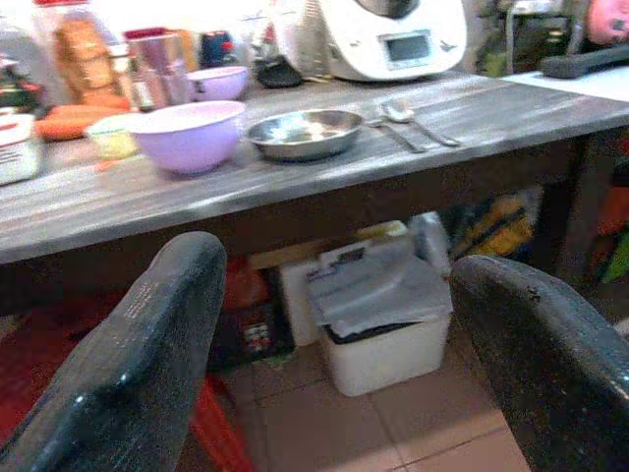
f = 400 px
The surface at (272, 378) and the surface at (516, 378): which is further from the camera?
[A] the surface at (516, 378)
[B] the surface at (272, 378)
B
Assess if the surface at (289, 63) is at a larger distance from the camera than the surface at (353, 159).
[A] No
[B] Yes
B
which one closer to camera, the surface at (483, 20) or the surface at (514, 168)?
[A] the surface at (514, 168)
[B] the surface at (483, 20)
A
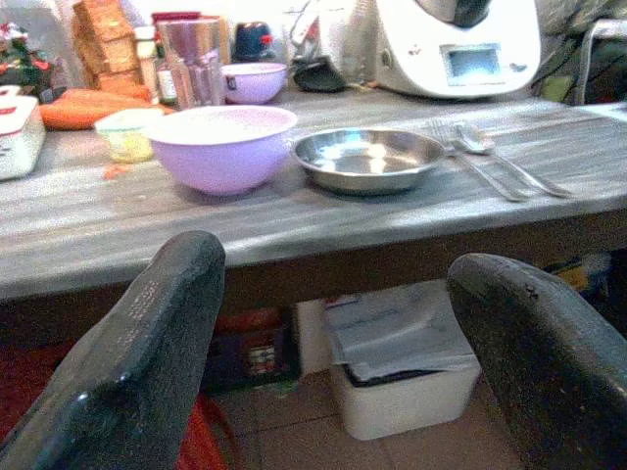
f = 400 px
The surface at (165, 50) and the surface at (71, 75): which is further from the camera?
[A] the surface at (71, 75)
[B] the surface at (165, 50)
A
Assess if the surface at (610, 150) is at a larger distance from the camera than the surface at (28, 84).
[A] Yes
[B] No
B
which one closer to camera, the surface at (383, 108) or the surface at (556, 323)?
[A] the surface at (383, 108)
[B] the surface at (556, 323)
B
